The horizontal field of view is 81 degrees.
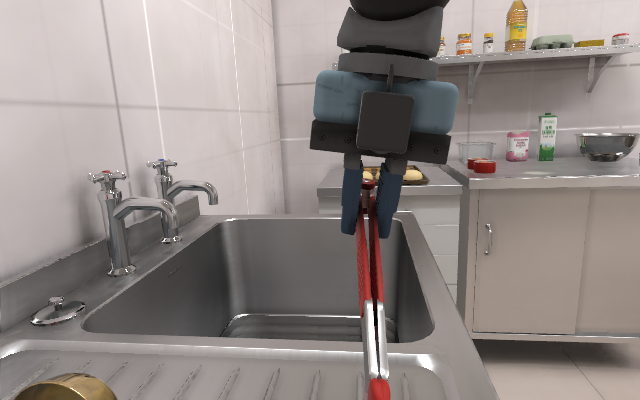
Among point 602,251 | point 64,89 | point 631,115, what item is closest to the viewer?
point 64,89

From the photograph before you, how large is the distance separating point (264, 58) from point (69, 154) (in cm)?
138.5

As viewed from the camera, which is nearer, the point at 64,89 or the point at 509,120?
the point at 64,89

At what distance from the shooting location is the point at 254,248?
1.053 m

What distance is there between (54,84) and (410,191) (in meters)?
1.255

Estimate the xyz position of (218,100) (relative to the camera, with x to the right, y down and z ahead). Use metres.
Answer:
(-0.347, -0.340, 1.288)

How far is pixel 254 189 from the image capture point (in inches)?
65.96

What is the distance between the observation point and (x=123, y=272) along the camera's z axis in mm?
674

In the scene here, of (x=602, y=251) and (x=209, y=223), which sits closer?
(x=209, y=223)

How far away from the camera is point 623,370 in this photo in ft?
5.534

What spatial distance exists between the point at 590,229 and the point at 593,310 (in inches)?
14.34

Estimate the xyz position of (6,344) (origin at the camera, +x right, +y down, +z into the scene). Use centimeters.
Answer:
(-39.4, 18.2, 47.4)

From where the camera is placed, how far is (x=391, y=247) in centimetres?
99.4

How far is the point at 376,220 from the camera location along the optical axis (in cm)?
27.2

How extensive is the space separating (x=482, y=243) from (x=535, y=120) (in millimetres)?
848

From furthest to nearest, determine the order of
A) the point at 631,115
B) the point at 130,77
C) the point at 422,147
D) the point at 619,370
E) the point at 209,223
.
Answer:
the point at 631,115 → the point at 619,370 → the point at 209,223 → the point at 130,77 → the point at 422,147

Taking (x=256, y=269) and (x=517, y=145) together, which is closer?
(x=256, y=269)

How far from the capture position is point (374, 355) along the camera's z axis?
158mm

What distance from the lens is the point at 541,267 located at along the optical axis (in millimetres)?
1580

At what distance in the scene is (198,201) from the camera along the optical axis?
1.086 metres

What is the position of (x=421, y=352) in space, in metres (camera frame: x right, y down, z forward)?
(0.113, 0.170, 0.422)

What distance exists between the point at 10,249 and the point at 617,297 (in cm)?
202.3

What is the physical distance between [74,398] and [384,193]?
0.305 m
